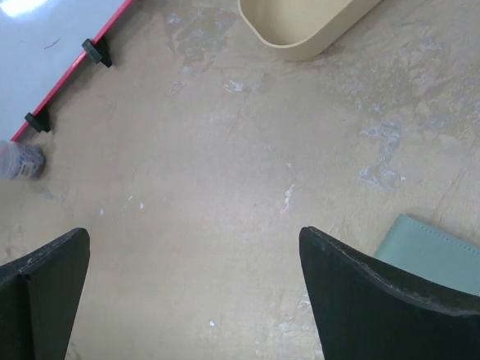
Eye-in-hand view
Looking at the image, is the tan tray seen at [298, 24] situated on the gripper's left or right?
right
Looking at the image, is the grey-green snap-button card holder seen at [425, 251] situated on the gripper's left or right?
right
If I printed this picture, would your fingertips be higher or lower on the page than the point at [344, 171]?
lower
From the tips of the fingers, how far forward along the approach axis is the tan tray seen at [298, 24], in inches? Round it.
11
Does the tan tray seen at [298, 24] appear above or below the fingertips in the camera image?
above
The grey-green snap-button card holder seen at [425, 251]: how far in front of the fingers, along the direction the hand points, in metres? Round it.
0.06
